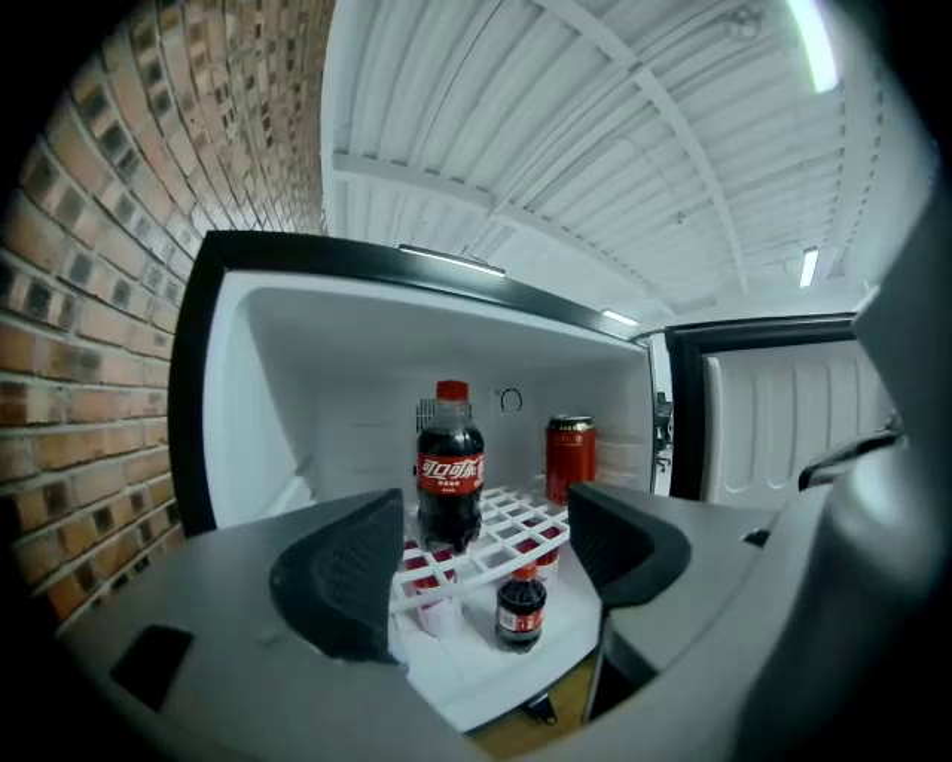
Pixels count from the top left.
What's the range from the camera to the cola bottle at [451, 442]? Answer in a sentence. Relative to the camera, the cola bottle at [451, 442] sits at a depth of 17.8 centimetres.
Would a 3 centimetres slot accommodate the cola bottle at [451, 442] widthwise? nope
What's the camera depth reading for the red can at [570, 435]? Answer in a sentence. In camera coordinates, the red can at [570, 435] has a depth of 25.0 centimetres.
